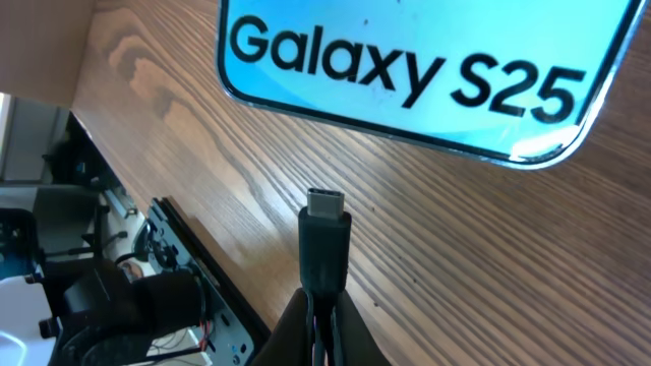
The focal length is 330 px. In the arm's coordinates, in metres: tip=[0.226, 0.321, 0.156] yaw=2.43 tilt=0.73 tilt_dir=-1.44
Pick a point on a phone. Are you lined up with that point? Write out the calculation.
Phone: pixel (473, 77)
Where the gripper would land, going straight down: (454, 238)
Offset right in the image: about 0.044 m
Offset up in the image: about 0.051 m
Image right, in the arm's axes = (cos(yaw), sin(yaw)) = (cos(2.43), sin(2.43)) = (-0.757, 0.653)
Image up, in the arm's axes = (-sin(yaw), cos(yaw)) = (-0.653, -0.757)
Move = offset right * image right + offset up * image up = 0.044 * (-0.757, 0.653) + 0.051 * (-0.653, -0.757) = (-0.067, -0.010) m
Target = tip + move = (0.226, 0.321) + (-0.067, -0.010) = (0.159, 0.311) m
Length of the move = sqrt((-0.067)^2 + (-0.010)^2) = 0.068 m
Lined up (within 0.02 m)? 0.068 >= 0.02, so no
